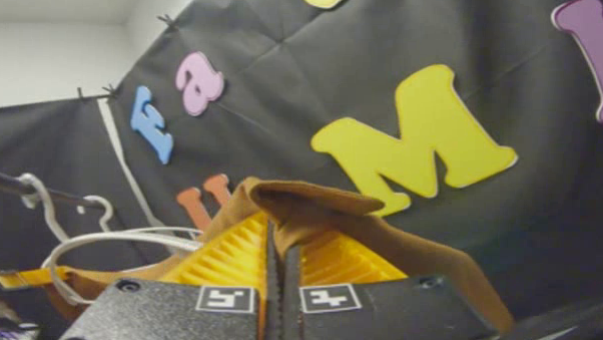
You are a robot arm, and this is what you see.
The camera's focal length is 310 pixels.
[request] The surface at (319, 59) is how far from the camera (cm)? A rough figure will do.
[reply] 66 centimetres
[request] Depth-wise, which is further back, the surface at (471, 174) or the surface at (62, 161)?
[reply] the surface at (62, 161)
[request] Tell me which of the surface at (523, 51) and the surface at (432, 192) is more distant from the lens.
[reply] the surface at (432, 192)
